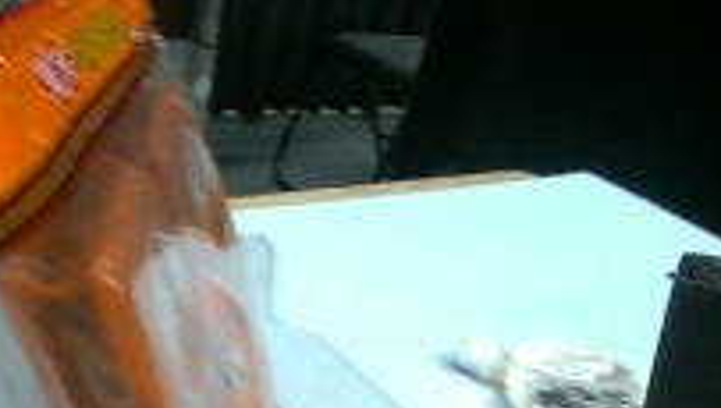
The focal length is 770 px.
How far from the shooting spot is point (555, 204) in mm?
686

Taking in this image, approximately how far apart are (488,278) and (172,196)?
37.7 cm

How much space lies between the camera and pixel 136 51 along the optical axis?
18.2 centimetres

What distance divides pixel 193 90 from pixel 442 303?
5.012 feet

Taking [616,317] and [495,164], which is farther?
[495,164]

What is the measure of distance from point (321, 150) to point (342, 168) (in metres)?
0.129

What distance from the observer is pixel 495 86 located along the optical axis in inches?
64.86

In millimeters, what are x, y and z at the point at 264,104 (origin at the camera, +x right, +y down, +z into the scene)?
(-339, -343, 2681)

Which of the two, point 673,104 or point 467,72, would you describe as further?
point 467,72

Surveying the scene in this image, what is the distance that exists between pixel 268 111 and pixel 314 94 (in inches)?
8.35

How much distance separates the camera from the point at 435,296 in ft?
1.598

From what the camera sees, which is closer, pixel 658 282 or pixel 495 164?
pixel 658 282

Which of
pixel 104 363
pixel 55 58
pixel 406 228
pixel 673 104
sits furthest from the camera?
pixel 673 104

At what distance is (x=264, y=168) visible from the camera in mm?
2293

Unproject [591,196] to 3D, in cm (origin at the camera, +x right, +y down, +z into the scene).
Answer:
(19.5, -0.5, 72.5)

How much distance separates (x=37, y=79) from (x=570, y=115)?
1507 mm

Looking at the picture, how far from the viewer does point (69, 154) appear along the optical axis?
125mm

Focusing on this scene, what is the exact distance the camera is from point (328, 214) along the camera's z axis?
55.8 centimetres

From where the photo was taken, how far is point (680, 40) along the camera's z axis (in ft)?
4.582

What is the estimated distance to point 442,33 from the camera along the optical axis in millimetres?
1641

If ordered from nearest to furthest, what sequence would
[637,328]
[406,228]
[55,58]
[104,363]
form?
[104,363], [55,58], [637,328], [406,228]

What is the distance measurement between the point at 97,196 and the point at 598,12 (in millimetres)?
1494

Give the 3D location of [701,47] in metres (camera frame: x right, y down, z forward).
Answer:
(0.527, -0.245, 1.370)
